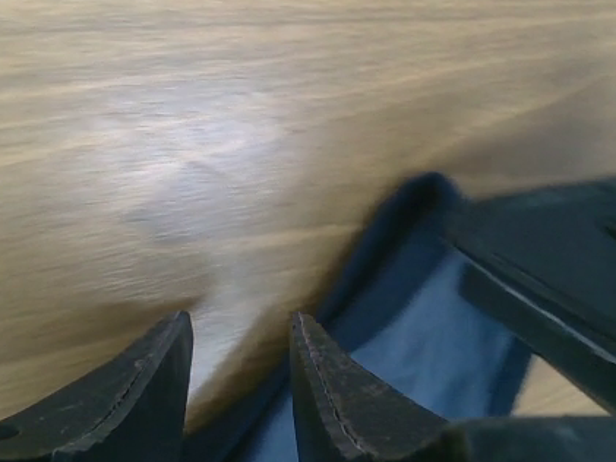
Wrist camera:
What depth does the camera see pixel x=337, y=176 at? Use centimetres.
It's 18.6 centimetres away.
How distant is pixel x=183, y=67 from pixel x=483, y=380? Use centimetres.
About 16.0 centimetres, straight-line.
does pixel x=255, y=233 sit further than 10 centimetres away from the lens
Yes
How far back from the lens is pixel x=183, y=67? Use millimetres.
It's about 156 millimetres away.
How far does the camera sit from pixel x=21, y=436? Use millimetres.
68 millimetres or so.
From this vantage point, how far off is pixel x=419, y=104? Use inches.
Roughly 7.9 inches from the viewpoint.
